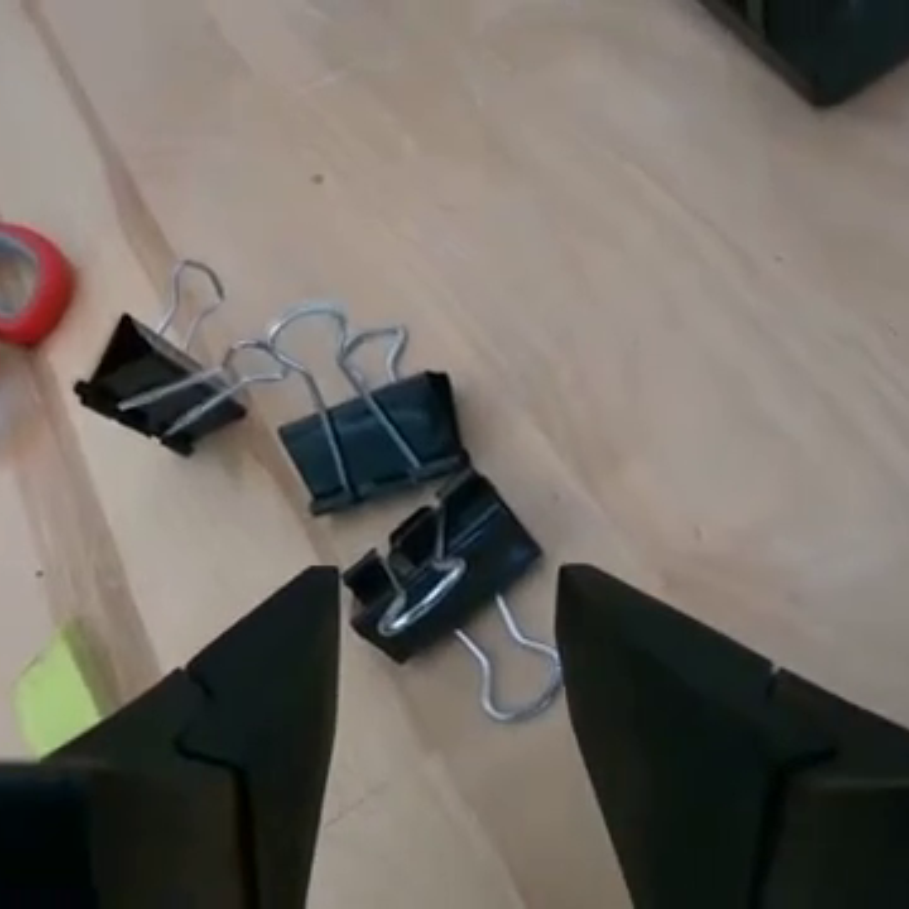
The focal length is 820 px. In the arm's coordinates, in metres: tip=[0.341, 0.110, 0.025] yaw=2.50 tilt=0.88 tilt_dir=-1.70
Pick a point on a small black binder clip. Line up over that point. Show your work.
Small black binder clip: at (372, 445)
Going straight down, the gripper lands at: (538, 635)
Offset right in the picture ≈ -0.027 m
Offset up in the picture ≈ 0.036 m
Picture right, in the arm's axes = (cos(yaw), sin(yaw)) = (cos(2.50), sin(2.50)) = (-0.801, 0.598)
Picture up, in the arm's axes = (-sin(yaw), cos(yaw)) = (-0.598, -0.801)
Move = offset right × picture right + offset up × picture up = -0.027 × (-0.801, 0.598) + 0.036 × (-0.598, -0.801) = (0.000, -0.045) m
Goal = tip + move = (0.341, 0.110) + (0.000, -0.045) = (0.341, 0.065) m
Length of the move = √(0.000² + (-0.045)²) = 0.045 m
Lined up before moving (within 0.02 m)? 0.045 ≥ 0.02, so no
